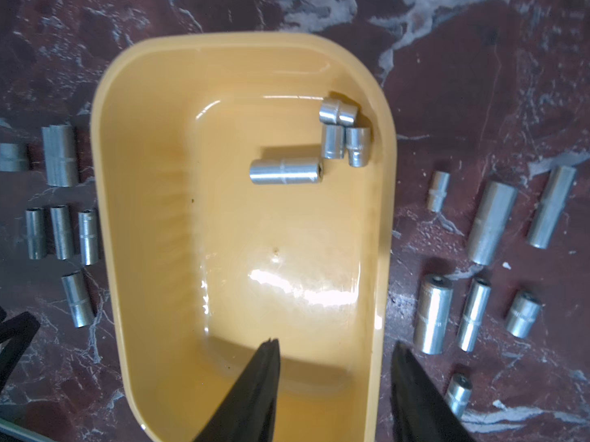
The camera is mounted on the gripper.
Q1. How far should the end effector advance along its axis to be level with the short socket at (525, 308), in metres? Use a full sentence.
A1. The forward distance from the fingertips along the gripper's pointing direction to the short socket at (525, 308) is 0.065 m.

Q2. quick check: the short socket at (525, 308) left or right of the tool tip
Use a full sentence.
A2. Relative to the end effector, the short socket at (525, 308) falls on the right.

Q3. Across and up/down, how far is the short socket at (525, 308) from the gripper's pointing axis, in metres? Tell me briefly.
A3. Move 0.122 m right and 0.047 m down.

